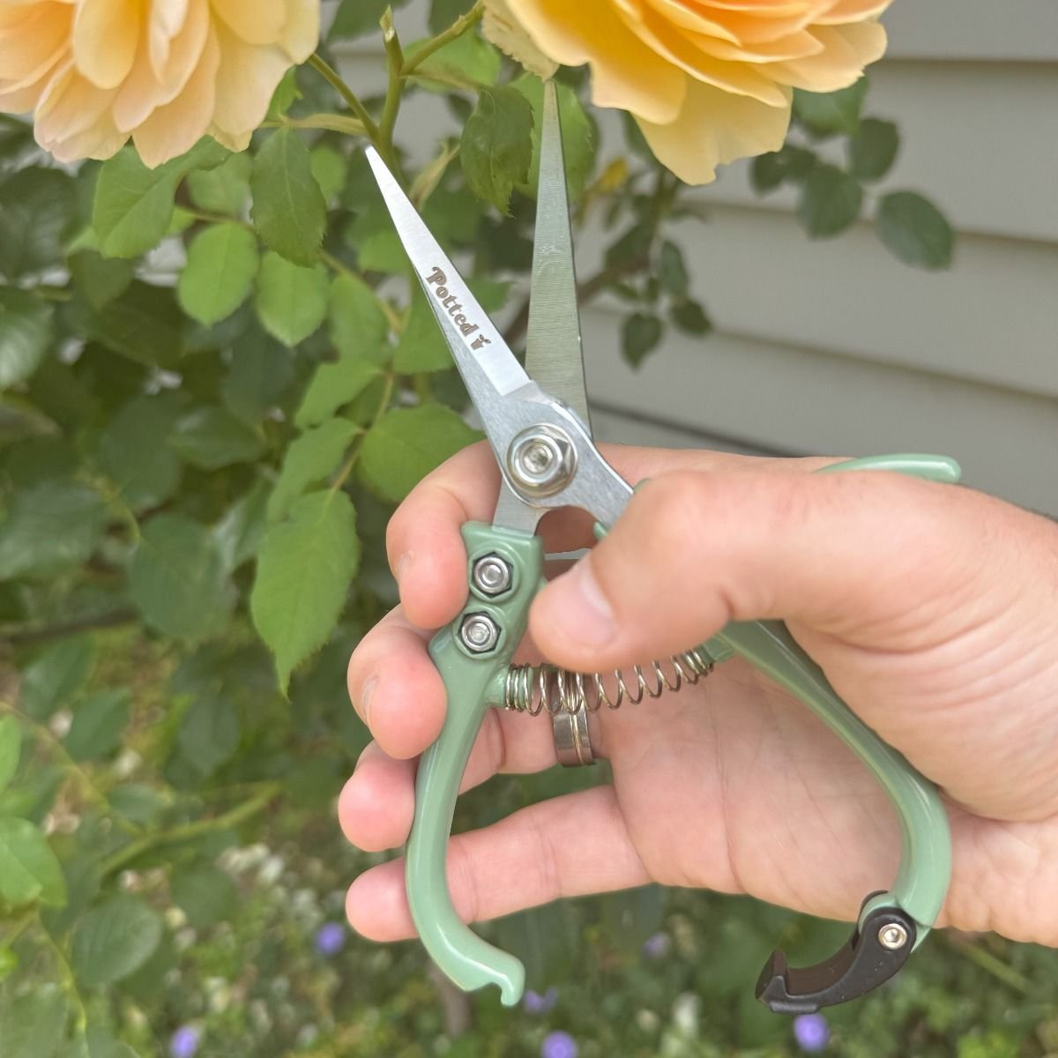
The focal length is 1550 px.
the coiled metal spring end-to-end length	4.0 centimetres
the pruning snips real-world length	18.1 centimetres
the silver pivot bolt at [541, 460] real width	1.3 centimetres
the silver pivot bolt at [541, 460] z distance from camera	29.1 centimetres
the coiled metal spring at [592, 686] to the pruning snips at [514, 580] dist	3.8 centimetres
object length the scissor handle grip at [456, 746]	8.6 centimetres
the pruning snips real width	11.5 centimetres
